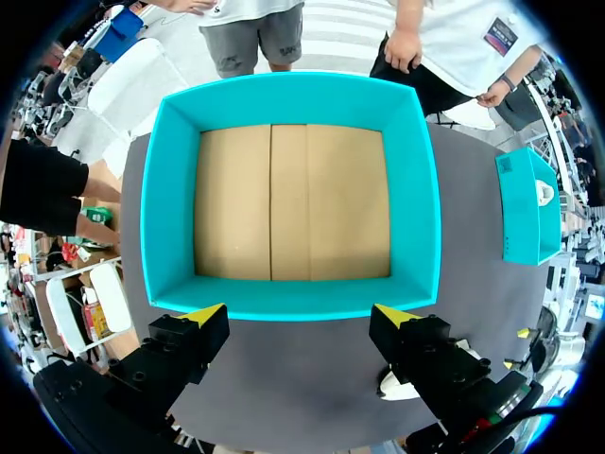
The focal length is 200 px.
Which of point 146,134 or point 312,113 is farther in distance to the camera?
point 146,134

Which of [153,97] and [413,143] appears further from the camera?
[153,97]

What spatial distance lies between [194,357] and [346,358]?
37.0 cm

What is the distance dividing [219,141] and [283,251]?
0.237m

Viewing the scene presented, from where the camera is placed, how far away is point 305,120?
0.318m

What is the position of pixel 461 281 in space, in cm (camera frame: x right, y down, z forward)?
(37.4, 11.5, 34.3)

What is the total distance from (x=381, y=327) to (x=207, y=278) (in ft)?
1.021

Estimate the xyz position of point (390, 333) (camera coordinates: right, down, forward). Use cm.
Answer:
(4.2, 4.8, 7.8)

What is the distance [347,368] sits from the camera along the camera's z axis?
0.341m

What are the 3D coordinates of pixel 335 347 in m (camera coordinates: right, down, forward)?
(0.067, 0.226, 0.340)

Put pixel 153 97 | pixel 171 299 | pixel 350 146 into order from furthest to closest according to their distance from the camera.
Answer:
pixel 153 97
pixel 350 146
pixel 171 299

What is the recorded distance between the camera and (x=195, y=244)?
1.086ft

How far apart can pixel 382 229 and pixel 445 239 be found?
6.41 inches

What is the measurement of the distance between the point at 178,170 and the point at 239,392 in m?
0.481

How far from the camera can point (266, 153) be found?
33.0cm

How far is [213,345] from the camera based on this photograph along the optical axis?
3.34 inches

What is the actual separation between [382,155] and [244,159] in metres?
0.253

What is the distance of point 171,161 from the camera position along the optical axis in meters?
0.249

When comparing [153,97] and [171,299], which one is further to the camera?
[153,97]

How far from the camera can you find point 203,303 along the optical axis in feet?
0.711

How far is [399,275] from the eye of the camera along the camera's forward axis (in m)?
0.299

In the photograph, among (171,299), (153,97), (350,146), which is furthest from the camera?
(153,97)

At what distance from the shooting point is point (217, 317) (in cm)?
9.3
